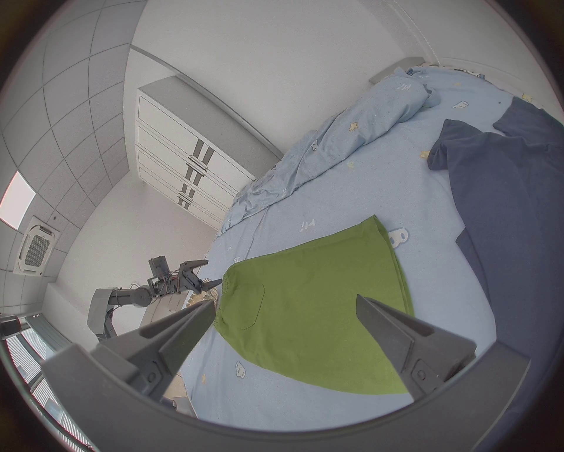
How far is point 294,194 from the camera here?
1.958 ft

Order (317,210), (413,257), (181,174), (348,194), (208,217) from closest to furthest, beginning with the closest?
(413,257)
(348,194)
(317,210)
(181,174)
(208,217)

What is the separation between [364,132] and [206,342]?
891 mm

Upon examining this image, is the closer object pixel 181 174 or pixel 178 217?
pixel 181 174

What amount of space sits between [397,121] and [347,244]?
40.4 centimetres

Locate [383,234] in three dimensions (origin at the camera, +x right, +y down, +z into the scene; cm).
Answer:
(17.1, 1.2, 22.7)

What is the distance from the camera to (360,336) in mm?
158

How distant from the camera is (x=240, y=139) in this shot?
1.374 meters

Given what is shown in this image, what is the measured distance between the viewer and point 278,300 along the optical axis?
1.027ft

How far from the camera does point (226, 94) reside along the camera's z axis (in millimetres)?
1179

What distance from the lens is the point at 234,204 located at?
4.094 ft

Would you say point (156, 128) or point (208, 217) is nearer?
point (156, 128)

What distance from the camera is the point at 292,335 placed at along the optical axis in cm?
23.1

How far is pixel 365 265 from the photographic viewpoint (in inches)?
8.66

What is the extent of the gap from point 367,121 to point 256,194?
2.082ft

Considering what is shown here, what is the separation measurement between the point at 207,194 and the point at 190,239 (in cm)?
110.8

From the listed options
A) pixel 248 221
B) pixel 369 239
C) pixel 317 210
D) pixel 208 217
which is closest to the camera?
pixel 369 239

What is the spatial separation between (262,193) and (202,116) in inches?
44.61

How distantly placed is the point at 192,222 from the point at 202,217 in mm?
314

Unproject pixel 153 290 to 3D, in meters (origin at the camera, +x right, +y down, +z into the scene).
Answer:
(-0.391, 0.194, 0.356)

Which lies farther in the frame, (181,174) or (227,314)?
(181,174)

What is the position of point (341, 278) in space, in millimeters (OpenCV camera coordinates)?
(100, 87, 239)

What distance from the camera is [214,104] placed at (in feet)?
4.149
